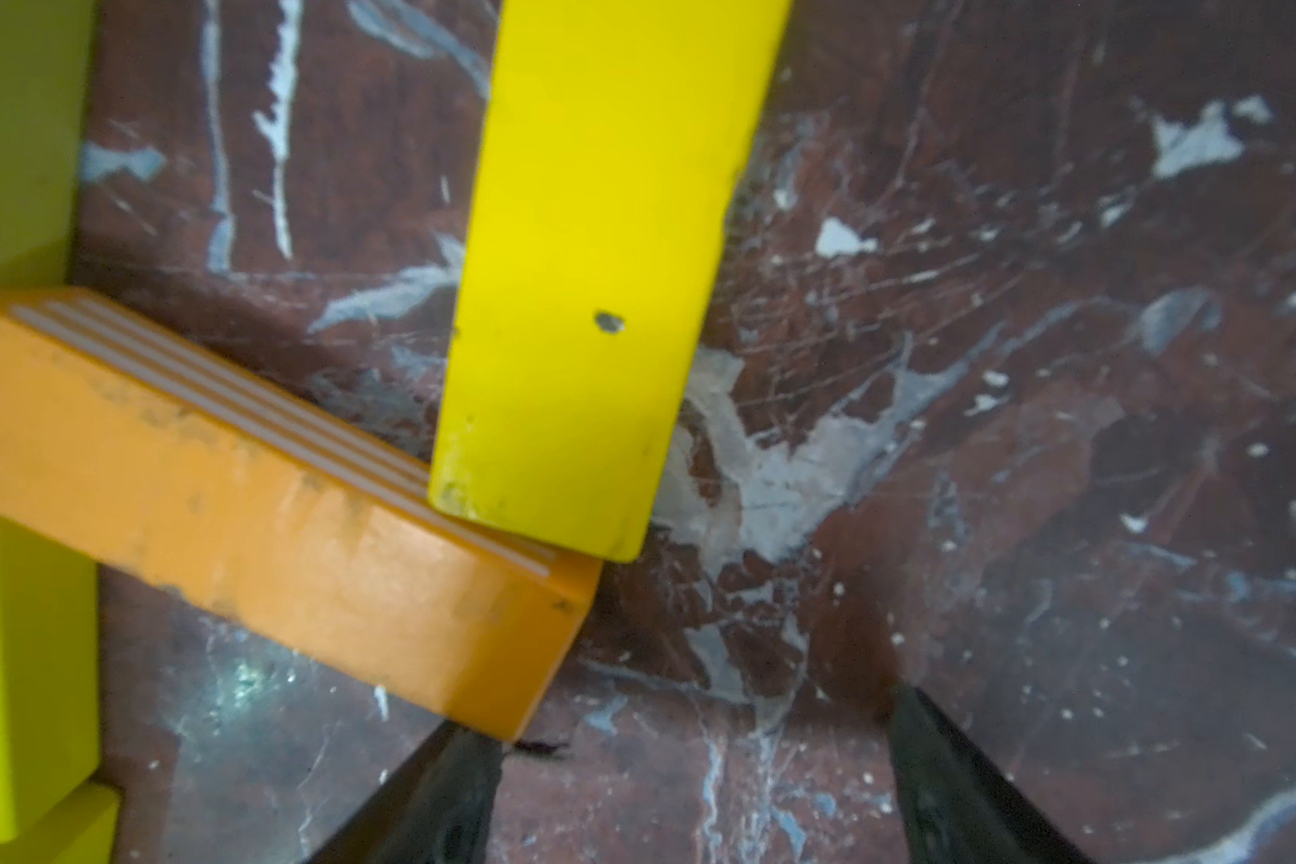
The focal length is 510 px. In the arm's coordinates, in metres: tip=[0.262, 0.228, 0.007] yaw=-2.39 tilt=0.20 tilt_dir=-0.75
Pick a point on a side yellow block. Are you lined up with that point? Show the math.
Side yellow block: at (82, 813)
Where the gripper would land: (695, 702)
Offset right in the picture ≈ -0.117 m
Offset up in the picture ≈ -0.021 m
Picture right, in the arm's axes = (cos(yaw), sin(yaw)) = (cos(-2.39), sin(-2.39)) = (-0.731, -0.683)
Picture up, in the arm's axes = (-sin(yaw), cos(yaw)) = (0.683, -0.731)
Move = offset right × picture right + offset up × picture up = -0.117 × (-0.731, -0.683) + (-0.021) × (0.683, -0.731) = (0.071, 0.095) m
Target = tip + move = (0.262, 0.228) + (0.071, 0.095) = (0.333, 0.323) m
Length of the move = √(0.071² + 0.095²) = 0.119 m
Lined up (within 0.02 m)? 0.119 ≥ 0.02, so no
